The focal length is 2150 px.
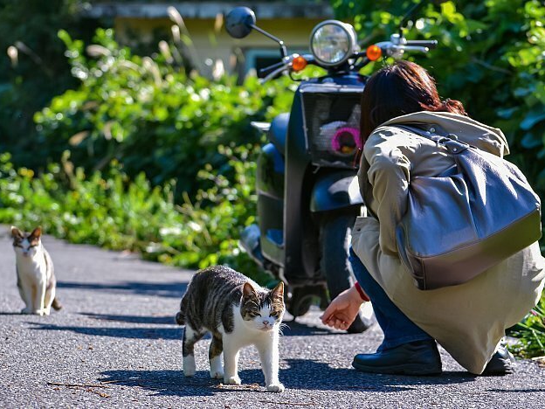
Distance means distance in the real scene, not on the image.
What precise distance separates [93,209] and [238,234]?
655 cm

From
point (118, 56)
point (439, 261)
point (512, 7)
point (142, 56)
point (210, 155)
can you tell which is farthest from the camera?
point (142, 56)

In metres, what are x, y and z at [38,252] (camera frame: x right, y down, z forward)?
(-1.22, 0.25, 11.26)

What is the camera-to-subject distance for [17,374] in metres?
7.24

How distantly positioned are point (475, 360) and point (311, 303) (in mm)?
3451

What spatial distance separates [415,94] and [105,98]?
1961cm

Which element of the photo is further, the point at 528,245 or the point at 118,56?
the point at 118,56

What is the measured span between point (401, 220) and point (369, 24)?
8.43m

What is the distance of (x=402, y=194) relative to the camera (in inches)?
280

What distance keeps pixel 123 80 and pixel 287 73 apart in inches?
622

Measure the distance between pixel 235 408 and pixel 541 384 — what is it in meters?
1.67

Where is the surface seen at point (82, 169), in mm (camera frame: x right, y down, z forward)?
(-2276, -424, 25804)

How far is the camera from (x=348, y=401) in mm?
6919

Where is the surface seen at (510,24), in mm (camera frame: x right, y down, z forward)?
(1562, -1178, 14087)

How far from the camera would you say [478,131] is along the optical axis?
761 centimetres

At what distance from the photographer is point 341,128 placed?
10004 mm

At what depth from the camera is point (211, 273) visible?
319 inches

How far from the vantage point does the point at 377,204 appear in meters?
7.38

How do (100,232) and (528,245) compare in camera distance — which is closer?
(528,245)

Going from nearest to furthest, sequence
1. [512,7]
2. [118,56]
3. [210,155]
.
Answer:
[512,7] → [210,155] → [118,56]

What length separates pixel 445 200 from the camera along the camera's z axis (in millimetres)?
7101

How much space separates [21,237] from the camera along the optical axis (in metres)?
11.3

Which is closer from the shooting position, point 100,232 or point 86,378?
point 86,378
